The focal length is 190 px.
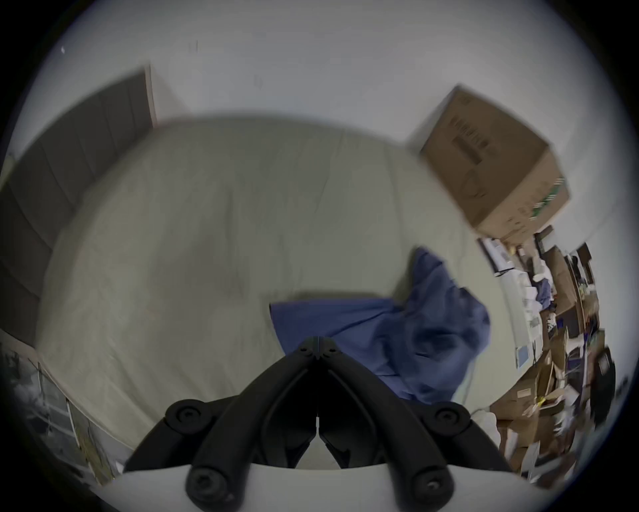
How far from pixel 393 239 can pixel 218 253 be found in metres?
0.340

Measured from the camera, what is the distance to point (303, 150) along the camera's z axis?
18.41 inches

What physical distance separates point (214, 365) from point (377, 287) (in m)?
0.287

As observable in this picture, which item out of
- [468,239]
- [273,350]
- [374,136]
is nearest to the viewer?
[273,350]

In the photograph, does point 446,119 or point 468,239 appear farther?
point 446,119

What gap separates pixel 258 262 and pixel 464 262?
51.4 centimetres

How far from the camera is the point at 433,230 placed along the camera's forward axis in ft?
1.443

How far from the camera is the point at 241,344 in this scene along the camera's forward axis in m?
0.228

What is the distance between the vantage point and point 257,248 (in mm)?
301

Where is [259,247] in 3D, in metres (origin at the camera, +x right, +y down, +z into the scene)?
(-0.100, -0.015, 0.302)

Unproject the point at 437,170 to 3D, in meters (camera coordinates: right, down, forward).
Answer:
(0.581, -0.427, 0.759)

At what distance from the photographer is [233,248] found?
29.0cm

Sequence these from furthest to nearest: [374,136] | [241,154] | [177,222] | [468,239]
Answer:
[374,136] → [468,239] → [241,154] → [177,222]

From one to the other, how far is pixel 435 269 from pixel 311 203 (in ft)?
0.908

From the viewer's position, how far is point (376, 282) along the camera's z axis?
32.4 centimetres

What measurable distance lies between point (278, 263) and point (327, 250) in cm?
9.0

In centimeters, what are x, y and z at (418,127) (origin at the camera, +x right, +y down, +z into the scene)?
(53.6, -69.9, 77.7)

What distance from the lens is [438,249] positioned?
411mm

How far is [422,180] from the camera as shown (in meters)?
0.560

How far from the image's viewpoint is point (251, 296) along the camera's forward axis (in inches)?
10.34

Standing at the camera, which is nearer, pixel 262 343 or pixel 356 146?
pixel 262 343

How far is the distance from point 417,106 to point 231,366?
3.885 feet

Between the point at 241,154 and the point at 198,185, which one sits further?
the point at 241,154
